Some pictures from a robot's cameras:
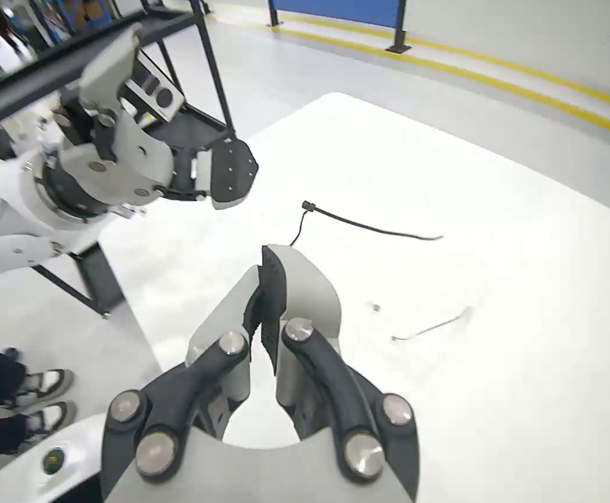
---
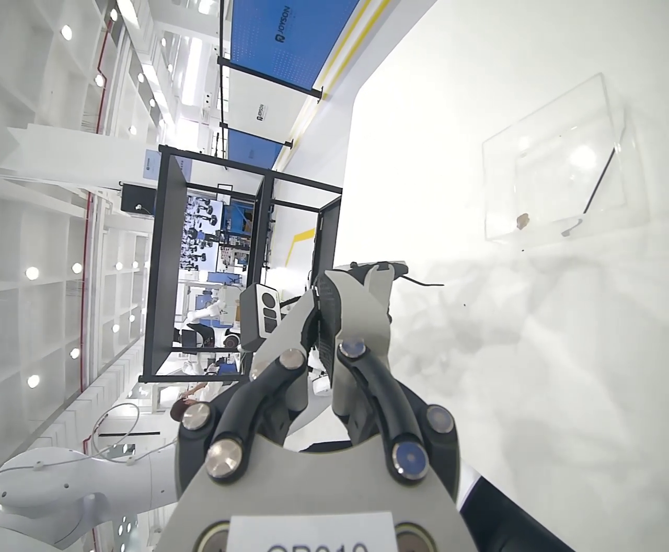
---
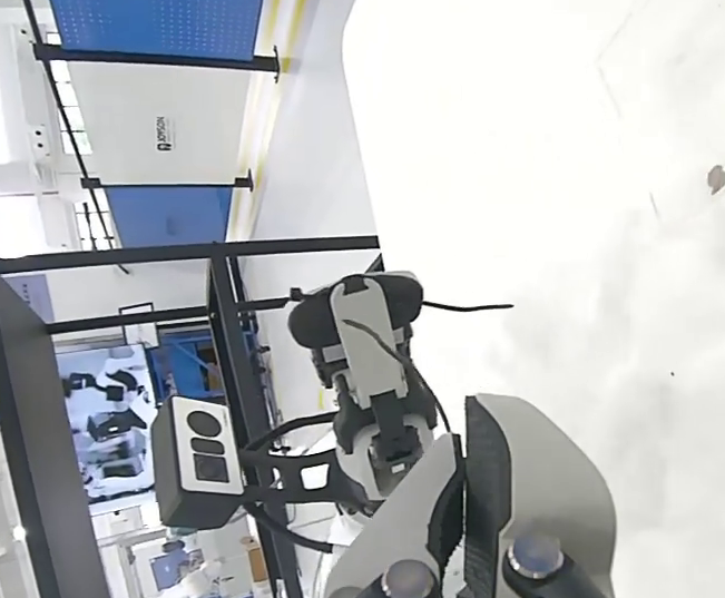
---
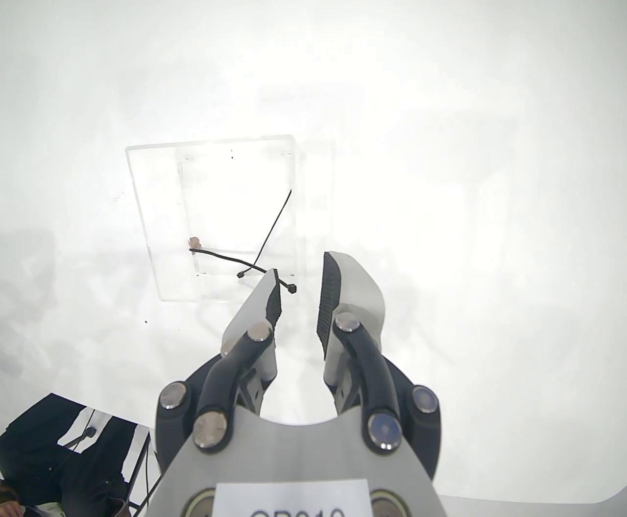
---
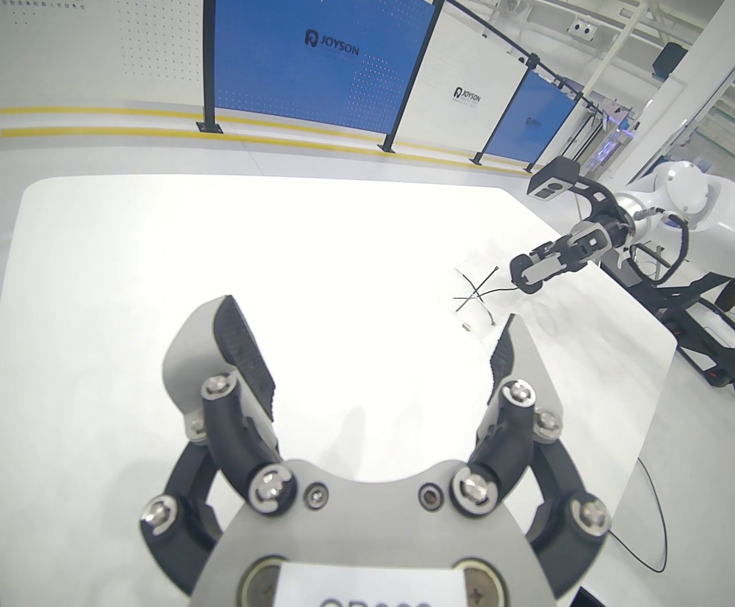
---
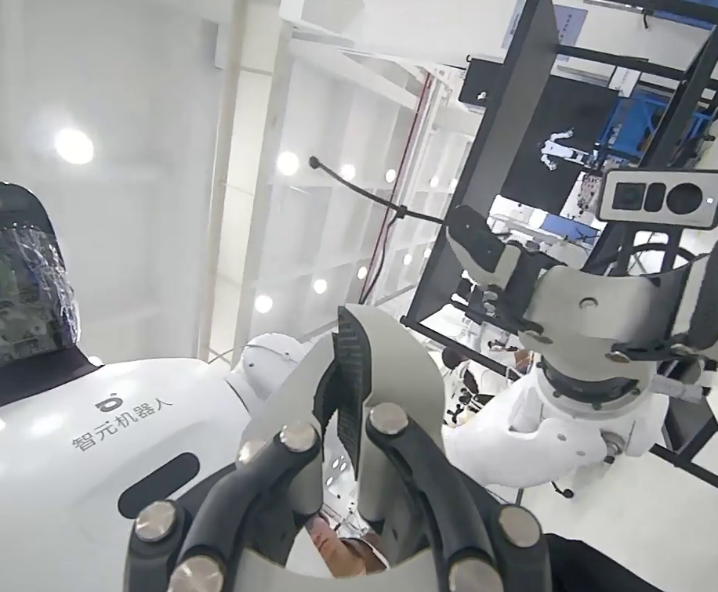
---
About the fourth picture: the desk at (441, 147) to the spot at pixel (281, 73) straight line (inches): 4.4
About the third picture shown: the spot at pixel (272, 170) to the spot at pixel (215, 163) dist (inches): 14.8
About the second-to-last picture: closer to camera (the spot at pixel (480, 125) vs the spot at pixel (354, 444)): spot at pixel (354, 444)
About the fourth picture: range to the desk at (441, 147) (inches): 5.6
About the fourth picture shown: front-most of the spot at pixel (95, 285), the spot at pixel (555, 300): spot at pixel (555, 300)
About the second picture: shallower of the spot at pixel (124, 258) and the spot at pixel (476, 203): spot at pixel (476, 203)
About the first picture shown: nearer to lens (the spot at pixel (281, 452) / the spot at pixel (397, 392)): spot at pixel (281, 452)
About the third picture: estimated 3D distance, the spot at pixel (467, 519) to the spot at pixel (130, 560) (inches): 186.0
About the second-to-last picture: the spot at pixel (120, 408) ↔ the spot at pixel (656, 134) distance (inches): 252.6
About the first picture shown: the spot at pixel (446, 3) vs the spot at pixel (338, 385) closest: spot at pixel (338, 385)
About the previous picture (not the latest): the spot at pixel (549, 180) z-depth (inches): 13.8
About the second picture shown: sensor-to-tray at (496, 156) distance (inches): 9.8
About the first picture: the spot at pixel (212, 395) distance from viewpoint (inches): 3.1
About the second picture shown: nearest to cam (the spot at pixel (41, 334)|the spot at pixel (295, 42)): spot at pixel (295, 42)
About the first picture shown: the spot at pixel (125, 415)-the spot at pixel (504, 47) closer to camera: spot at pixel (125, 415)
